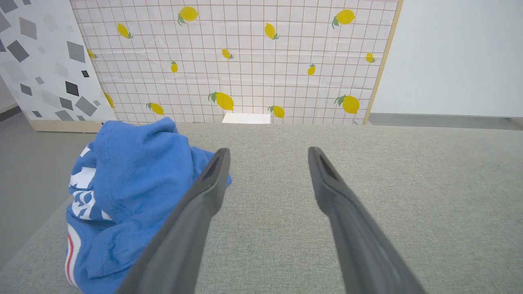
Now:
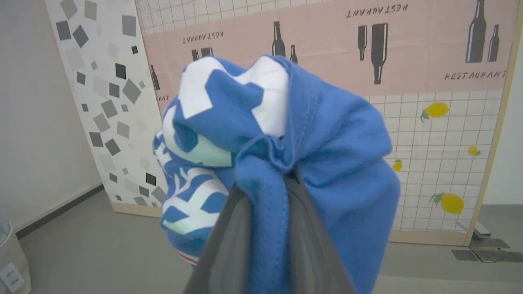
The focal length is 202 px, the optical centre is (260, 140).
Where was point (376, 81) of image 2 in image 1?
out of view
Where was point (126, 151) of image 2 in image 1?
[37, 55]
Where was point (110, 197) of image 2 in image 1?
[26, 115]
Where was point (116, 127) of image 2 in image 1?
[18, 25]
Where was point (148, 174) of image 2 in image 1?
[68, 83]
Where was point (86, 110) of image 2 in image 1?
out of view
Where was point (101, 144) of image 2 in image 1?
[3, 48]
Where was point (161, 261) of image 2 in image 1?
hidden
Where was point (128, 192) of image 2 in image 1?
[47, 106]
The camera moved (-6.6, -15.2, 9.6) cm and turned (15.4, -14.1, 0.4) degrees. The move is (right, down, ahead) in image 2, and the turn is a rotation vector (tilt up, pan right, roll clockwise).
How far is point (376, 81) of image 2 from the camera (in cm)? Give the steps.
Same point in image 1: out of view, so can't triangulate
Depth ≈ 59.7 cm
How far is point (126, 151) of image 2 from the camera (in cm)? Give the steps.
Same point in image 1: (37, 55)
Lens distortion: too large to triangulate
Depth ≈ 94.8 cm
